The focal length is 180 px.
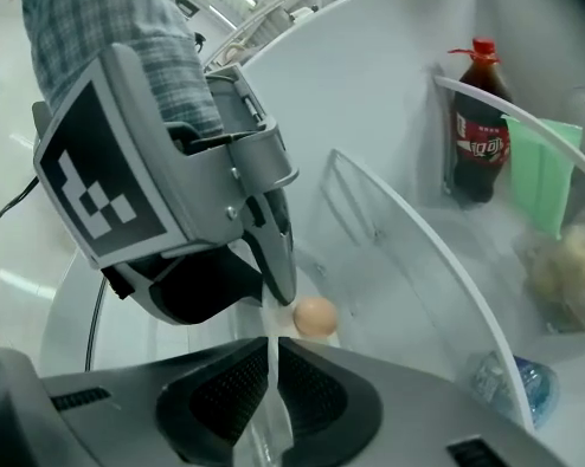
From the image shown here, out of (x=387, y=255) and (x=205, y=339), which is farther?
(x=387, y=255)

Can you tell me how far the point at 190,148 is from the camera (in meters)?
0.078

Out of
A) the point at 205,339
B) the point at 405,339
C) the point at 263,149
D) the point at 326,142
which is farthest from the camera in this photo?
the point at 405,339

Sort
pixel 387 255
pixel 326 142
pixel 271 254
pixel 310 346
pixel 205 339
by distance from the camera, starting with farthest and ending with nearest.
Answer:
pixel 387 255 > pixel 326 142 > pixel 205 339 > pixel 271 254 > pixel 310 346

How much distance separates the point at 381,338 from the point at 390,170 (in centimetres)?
32.8

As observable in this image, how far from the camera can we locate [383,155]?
271mm

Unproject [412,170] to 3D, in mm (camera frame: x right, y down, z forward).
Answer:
(230, -123, 313)

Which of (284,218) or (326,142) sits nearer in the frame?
(284,218)

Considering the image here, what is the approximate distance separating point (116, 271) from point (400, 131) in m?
0.374

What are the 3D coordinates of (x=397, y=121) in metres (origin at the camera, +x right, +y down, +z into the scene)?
(0.156, -0.168, 0.233)

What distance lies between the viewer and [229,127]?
0.120 m

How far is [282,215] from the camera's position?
137 mm

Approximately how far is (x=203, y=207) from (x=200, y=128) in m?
0.052

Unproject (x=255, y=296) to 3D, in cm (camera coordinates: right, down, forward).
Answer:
(-3.1, 5.3, 14.2)

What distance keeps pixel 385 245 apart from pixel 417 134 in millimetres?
247

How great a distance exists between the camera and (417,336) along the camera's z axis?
0.951ft

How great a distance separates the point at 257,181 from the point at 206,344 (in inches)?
7.61

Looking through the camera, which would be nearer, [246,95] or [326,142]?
[246,95]

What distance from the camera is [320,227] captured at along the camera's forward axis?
348 mm

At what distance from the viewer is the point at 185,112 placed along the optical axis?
0.074 metres

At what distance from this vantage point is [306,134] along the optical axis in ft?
0.709

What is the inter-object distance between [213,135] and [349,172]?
22.6 cm

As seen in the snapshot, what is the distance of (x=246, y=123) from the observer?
4.73 inches
